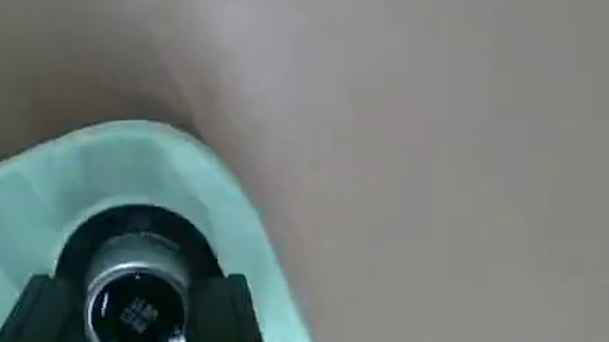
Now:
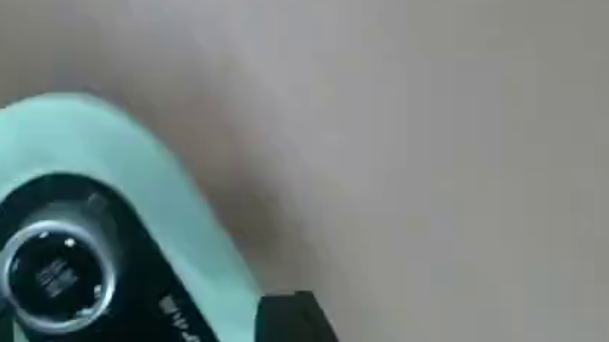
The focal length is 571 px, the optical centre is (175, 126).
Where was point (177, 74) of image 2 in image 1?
[245, 103]
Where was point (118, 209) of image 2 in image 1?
[195, 245]
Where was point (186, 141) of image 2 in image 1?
[242, 170]
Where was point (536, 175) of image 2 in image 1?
[560, 246]
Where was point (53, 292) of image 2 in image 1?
[138, 330]
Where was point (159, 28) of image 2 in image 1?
[235, 56]
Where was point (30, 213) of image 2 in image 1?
[113, 242]
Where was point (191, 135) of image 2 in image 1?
[249, 165]
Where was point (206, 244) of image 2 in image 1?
[272, 288]
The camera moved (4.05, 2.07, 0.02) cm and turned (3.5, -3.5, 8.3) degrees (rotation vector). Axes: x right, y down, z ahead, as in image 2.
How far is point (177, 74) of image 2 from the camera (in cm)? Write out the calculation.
Match in image 1: (245, 103)
Lens distortion: small
Corrected for the turn = (245, 103) rotated by (-3.5, 3.5, -8.3) degrees = (279, 125)
Parallax in x = 279 − 177 = 102 px
Pixels from centre = 279 − 175 = 104 px
Depth = (focal length × move right − pixels from centre × move ahead) ÷ parallax = (571 × 4.05 − 104 × 0.02) ÷ 102 = (2312.55 − 2.08) ÷ 102 = 2310.47 ÷ 102 = 22.7 cm
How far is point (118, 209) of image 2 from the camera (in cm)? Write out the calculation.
Match in image 1: (195, 245)
Lens distortion: small
Corrected for the turn = (195, 245) rotated by (-3.5, 3.5, -8.3) degrees = (250, 276)
Parallax in x = 250 − 118 = 132 px
Pixels from centre = 250 − 175 = 75 px
Depth = (focal length × move right − pixels from centre × move ahead) ÷ parallax = (571 × 4.05 − 75 × 0.02) ÷ 132 = (2312.55 − 1.5) ÷ 132 = 2311.05 ÷ 132 = 17.5 cm
